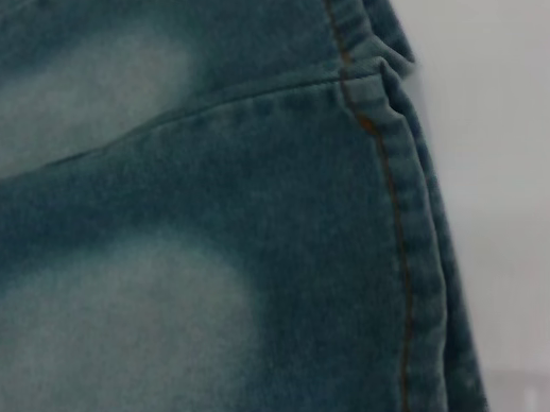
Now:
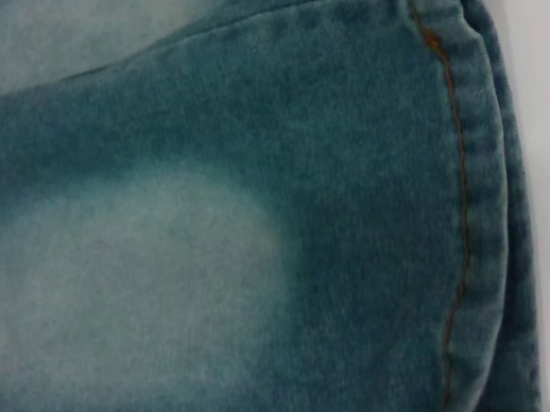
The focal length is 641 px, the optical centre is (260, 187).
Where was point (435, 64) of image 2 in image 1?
[370, 139]
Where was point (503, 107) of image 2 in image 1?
[426, 172]
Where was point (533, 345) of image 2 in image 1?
[465, 372]
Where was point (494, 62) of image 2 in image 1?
[416, 136]
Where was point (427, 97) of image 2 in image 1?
[365, 168]
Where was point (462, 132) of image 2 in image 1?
[395, 193]
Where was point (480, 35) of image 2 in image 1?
[403, 116]
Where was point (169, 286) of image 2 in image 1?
[154, 344]
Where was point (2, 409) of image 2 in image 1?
out of view
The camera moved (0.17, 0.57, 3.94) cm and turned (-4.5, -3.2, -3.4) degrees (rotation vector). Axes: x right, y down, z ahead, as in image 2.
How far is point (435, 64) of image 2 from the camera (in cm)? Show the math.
Match in image 1: (370, 139)
Lens distortion: small
With the camera's turn undone = (370, 139) rotated by (4.5, 3.2, 3.4) degrees = (413, 95)
Disparity in y = 95 - 64 = 31 px
Pixels from centre = 95 - 187 = -92 px
Depth = (focal length * move down - pixels from centre * move ahead) / disparity = (641 * 0.57 - (-92) * 3.94) / 31 = (365.37 - (-362.48)) / 31 = 727.85 / 31 = 23.5 cm
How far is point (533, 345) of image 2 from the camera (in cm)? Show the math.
Match in image 1: (465, 372)
Lens distortion: small
With the camera's turn undone = (465, 372) rotated by (4.5, 3.2, 3.4) degrees = (491, 334)
Disparity in x = 491 - 533 = -42 px
Pixels from centre = 491 - 260 = 231 px
Depth = (focal length * move right - pixels from centre * move ahead) / disparity = (641 * 0.17 - 231 * 3.94) / (-42) = (108.97 - 910.14) / (-42) = -801.17 / (-42) = 19.1 cm
